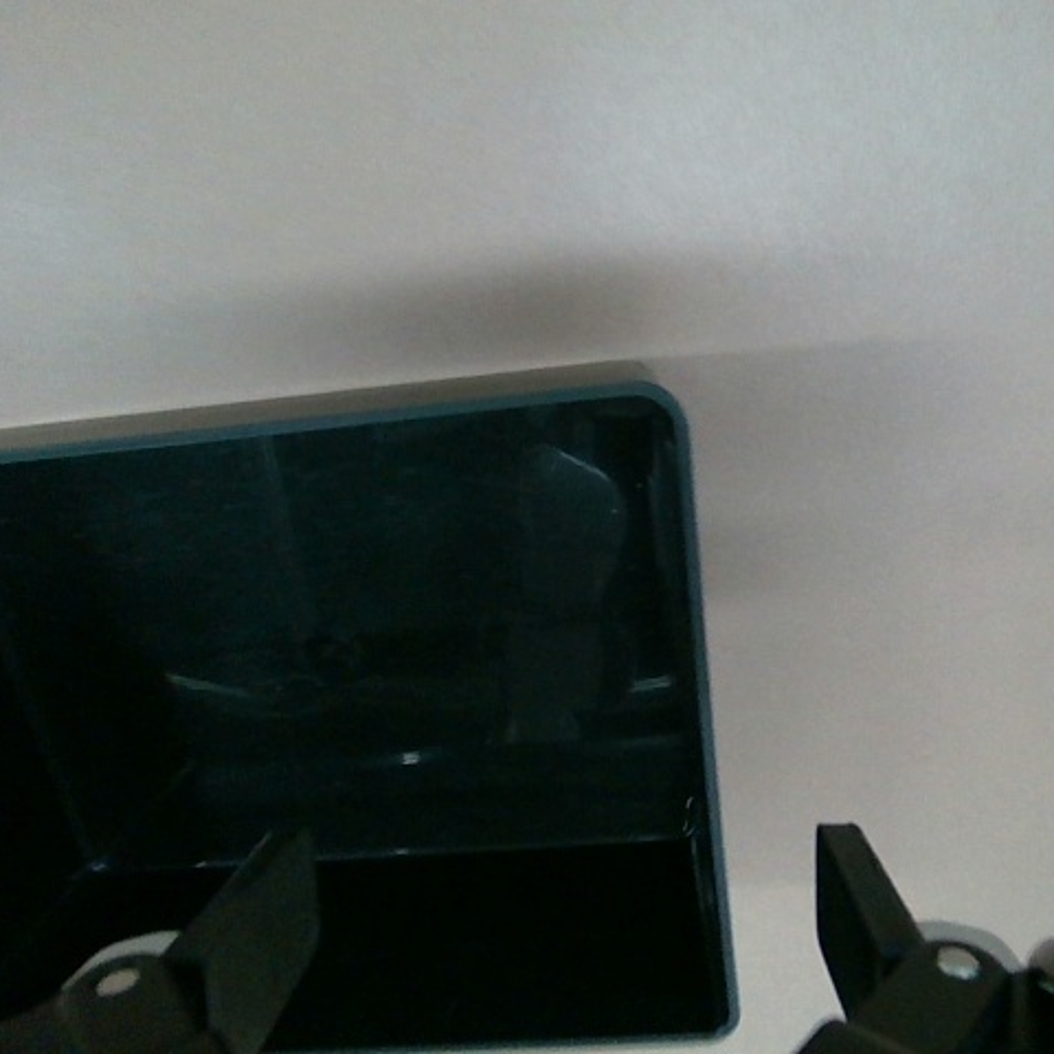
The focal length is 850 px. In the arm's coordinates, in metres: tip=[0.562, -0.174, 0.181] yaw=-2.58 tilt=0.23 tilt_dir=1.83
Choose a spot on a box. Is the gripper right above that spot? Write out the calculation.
Box: pixel (389, 620)
Spot straight below the gripper: (623, 519)
Gap right in the image ≈ -0.102 m
Gap up in the image ≈ -0.047 m
Image right, in the arm's axes = (cos(yaw), sin(yaw)) = (cos(-2.58), sin(-2.58)) = (-0.846, -0.533)
Image up, in the arm's axes = (-sin(yaw), cos(yaw)) = (0.533, -0.846)
Move = gap right × image right + gap up × image up = -0.102 × (-0.846, -0.533) + (-0.047) × (0.533, -0.846) = (0.061, 0.094) m
Goal = tip + move = (0.562, -0.174) + (0.061, 0.094) = (0.623, -0.080) m
Length of the move = √(0.061² + 0.094²) = 0.112 m
Lined up (within 0.02 m)? 0.112 ≥ 0.02, so no
